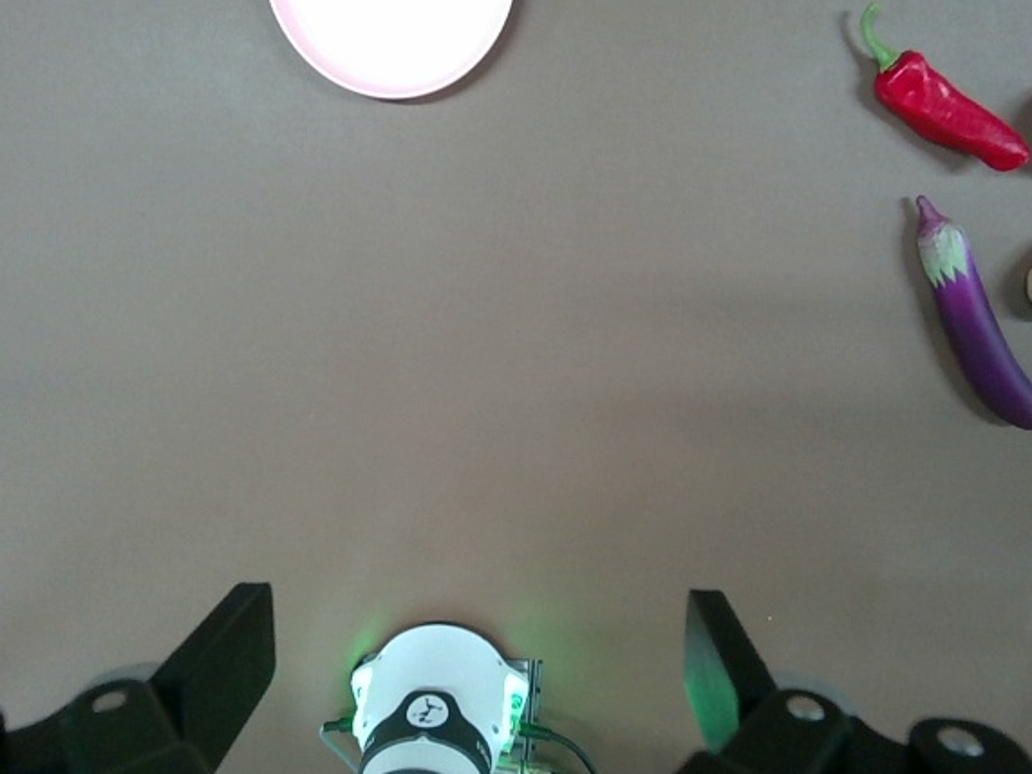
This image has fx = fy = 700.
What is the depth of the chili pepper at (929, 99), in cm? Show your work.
True size ≈ 16.3 cm
Edge pixels: (864, 39), (1007, 170)
Size in pixels = √((1007 − 864)² + (170 − 39)²) = 194 px
Depth = focal length × true size / size in pixels = 700 × 16.3 / 194 = 58.8 cm
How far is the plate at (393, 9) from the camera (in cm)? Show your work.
True size ≈ 18.6 cm
Edge pixels: (273, 11), (508, 11)
Size in pixels = 508 − 273 = 235 px
Depth = focal length × true size / size in pixels = 700 × 18.6 / 235 = 55.4 cm
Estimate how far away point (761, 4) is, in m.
0.57
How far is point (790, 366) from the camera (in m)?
0.66
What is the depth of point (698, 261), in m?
0.63
